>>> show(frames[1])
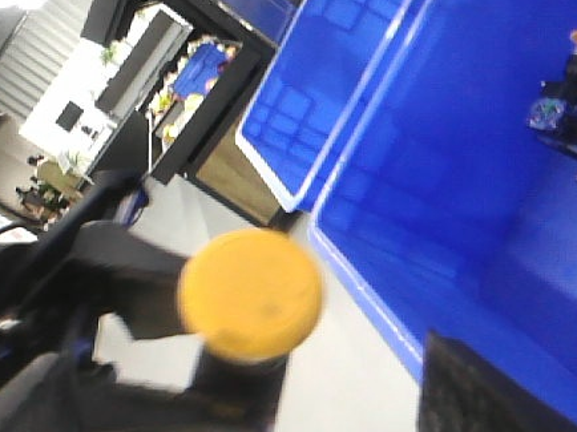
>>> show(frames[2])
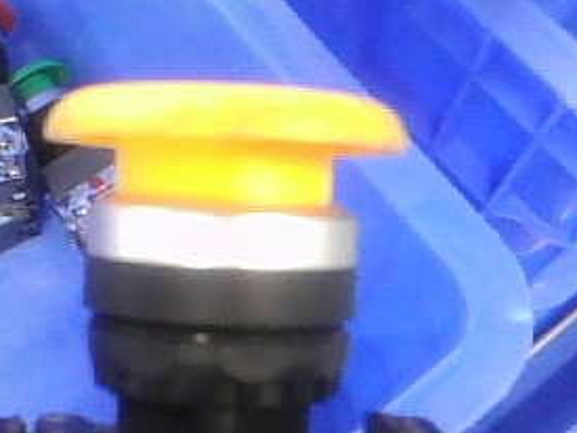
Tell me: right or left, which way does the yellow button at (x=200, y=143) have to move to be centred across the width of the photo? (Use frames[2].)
Right.
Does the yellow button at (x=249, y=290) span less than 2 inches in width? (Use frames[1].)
Yes.
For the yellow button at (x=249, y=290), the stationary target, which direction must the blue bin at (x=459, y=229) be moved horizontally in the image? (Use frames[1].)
Left.
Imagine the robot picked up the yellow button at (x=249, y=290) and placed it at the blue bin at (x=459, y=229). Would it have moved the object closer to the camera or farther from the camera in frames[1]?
Farther.
